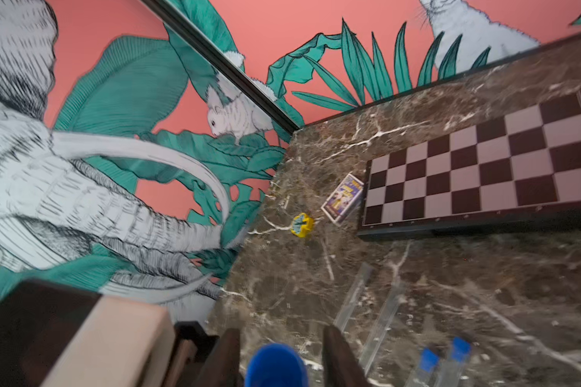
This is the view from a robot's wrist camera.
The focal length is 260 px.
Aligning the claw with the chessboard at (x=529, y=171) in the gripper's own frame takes 27.5 cm right and 2.5 cm down.
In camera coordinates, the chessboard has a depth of 28.4 cm.
